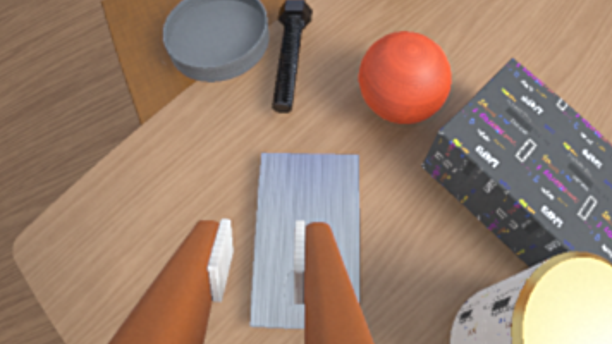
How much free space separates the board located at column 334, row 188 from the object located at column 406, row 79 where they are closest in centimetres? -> 3.1 centimeters
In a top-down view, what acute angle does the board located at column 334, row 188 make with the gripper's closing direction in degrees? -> 88 degrees
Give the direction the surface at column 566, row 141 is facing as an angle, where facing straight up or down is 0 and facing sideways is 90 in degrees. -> 0 degrees
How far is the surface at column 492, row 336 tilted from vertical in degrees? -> 0 degrees
